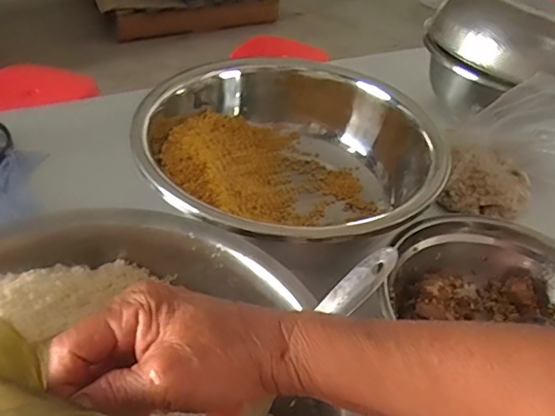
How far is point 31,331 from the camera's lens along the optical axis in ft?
1.276

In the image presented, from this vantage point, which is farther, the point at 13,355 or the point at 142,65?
the point at 142,65

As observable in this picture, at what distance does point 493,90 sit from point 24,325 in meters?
0.665

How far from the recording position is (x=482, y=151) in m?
0.719

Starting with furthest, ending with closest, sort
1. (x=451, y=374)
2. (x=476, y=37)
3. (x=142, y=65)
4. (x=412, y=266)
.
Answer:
(x=142, y=65), (x=476, y=37), (x=412, y=266), (x=451, y=374)

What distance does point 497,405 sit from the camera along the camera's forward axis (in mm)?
240

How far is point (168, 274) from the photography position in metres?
0.492

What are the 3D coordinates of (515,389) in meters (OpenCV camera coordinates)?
(0.107, 0.081, 0.238)

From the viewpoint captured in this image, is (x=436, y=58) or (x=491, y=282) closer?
(x=491, y=282)

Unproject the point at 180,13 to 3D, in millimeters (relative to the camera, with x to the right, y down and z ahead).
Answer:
(-393, -791, 2140)

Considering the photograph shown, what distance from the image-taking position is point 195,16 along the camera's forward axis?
85.76 inches

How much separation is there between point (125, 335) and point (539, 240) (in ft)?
1.516

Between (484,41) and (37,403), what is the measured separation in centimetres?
71.7

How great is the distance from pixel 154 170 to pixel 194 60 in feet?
5.596

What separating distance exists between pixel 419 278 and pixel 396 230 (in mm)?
65

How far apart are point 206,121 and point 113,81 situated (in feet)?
4.648

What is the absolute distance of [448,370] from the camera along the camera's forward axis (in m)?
0.248

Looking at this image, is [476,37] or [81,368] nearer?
[81,368]

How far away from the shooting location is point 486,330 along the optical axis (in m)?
0.251

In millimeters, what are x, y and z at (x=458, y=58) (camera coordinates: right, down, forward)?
(266, -220, 770)

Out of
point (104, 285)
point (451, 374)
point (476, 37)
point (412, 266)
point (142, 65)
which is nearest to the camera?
point (451, 374)

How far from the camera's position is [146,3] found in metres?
2.117

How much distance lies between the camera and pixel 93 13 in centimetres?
207.0
